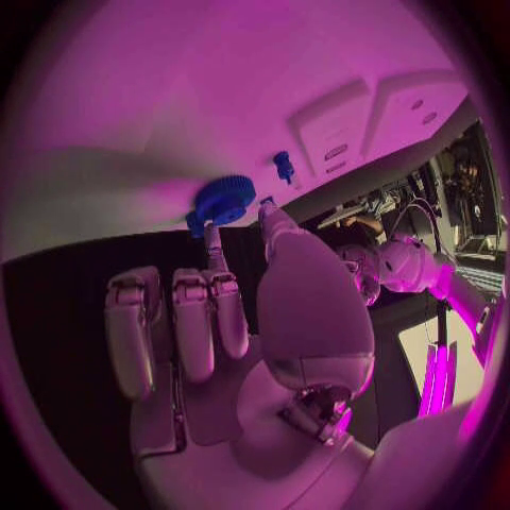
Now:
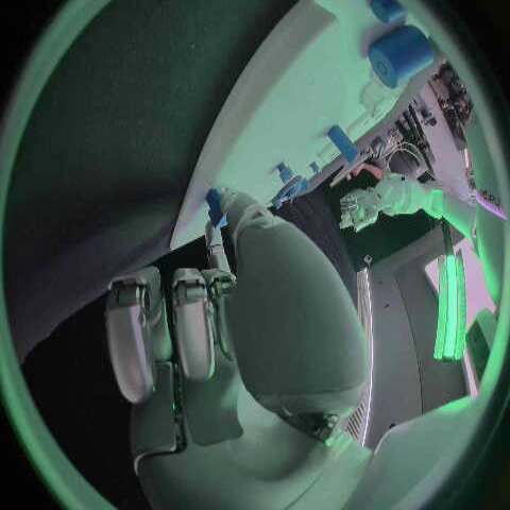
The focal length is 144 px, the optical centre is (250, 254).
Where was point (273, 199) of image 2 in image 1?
[188, 216]
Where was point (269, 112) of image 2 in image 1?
out of view
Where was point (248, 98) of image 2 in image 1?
out of view
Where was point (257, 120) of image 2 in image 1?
out of view
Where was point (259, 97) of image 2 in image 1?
out of view
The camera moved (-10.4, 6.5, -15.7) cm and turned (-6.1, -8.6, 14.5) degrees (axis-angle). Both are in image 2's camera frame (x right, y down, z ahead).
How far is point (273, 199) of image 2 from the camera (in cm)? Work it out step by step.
Same point in image 1: (188, 216)
Lens distortion: too large to triangulate
Depth ≈ 30.7 cm
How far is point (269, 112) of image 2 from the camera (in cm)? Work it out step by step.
Same point in image 1: out of view, so can't triangulate
Depth ≈ 6.1 cm
